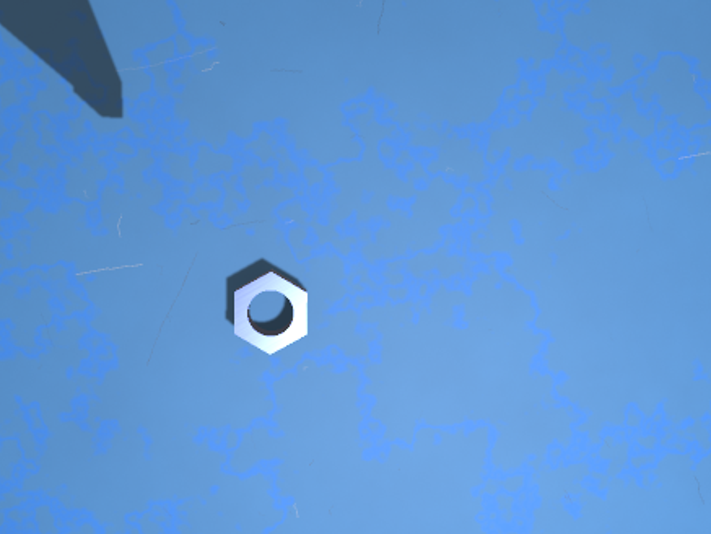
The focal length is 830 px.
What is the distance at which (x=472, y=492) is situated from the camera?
395 mm

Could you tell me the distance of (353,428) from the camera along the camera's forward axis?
1.273ft

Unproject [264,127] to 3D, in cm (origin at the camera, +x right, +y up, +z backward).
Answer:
(-4.1, 6.3, -37.5)

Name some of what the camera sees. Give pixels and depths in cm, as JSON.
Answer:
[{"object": "nut", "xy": [264, 336], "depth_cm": 36.5}]

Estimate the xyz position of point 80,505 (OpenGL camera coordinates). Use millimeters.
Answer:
(-129, -112, -380)

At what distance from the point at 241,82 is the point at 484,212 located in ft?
0.411

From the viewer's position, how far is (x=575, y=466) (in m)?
0.398

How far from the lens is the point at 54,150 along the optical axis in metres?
0.369

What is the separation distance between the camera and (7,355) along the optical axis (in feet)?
1.224

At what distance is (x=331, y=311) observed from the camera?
38.3 cm

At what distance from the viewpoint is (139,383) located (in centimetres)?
37.9

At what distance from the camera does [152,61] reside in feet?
1.212
